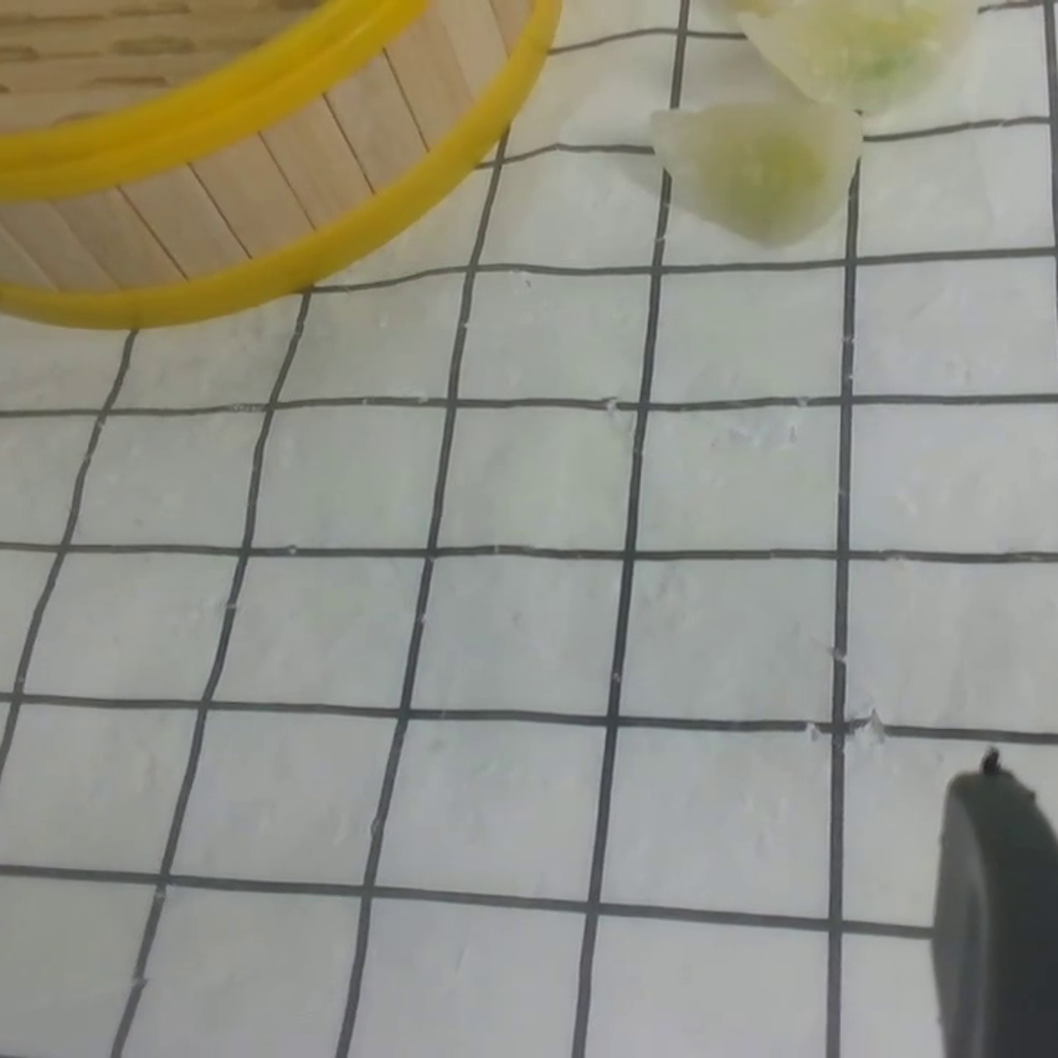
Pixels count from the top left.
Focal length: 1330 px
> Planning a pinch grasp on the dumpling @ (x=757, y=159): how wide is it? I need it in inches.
1.3 inches
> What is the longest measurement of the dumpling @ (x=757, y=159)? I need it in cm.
4.7 centimeters
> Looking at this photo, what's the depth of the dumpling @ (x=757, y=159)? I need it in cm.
32.9 centimeters
